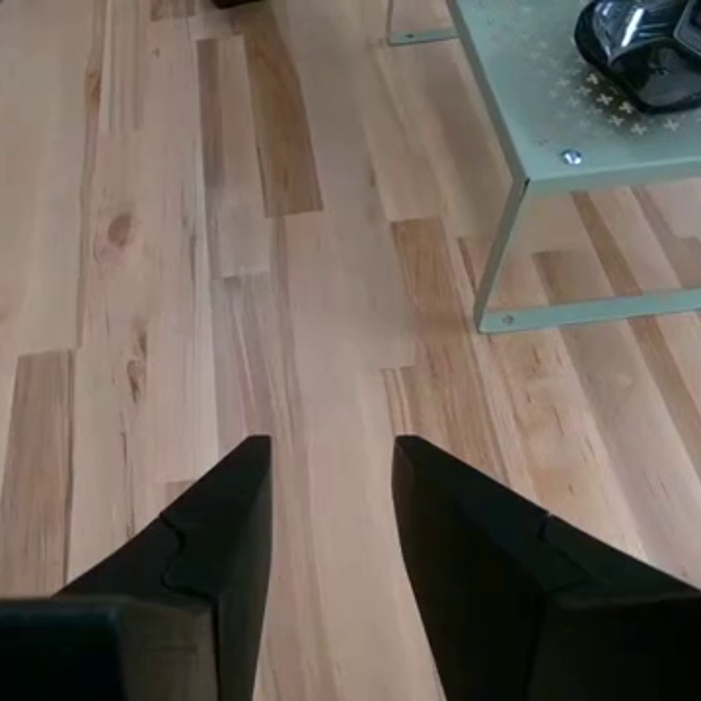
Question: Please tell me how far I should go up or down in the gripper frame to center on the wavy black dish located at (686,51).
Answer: Shift 8.3 cm up.

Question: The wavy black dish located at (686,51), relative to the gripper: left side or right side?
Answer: Confirmed: right.

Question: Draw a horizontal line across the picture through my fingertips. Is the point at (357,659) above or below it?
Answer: The point at (357,659) appears below the fingertips in the picture.

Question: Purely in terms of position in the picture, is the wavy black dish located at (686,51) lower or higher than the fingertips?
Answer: In the picture, the wavy black dish located at (686,51) appears higher than the fingertips.

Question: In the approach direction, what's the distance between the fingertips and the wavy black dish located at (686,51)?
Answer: 22.2 cm in the pointing direction.

